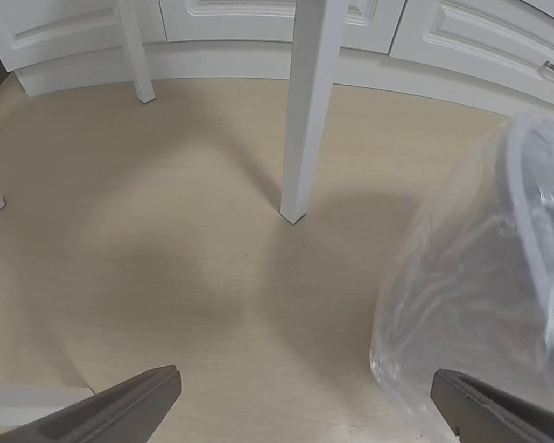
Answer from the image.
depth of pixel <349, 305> It's about 30.6 cm away.
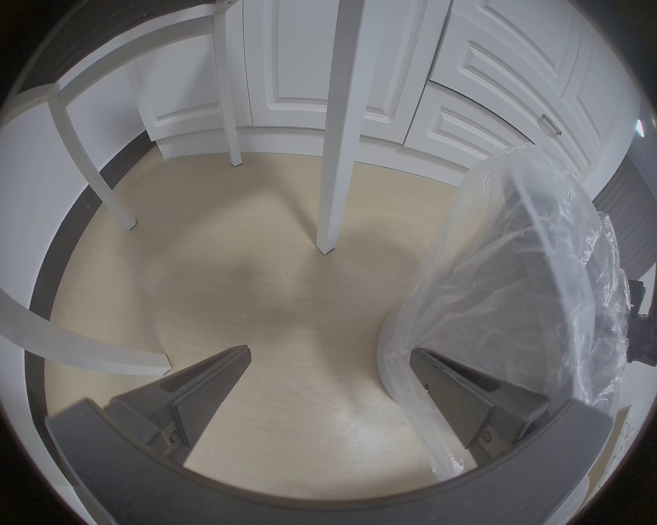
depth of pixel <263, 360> It's about 21.7 cm away.
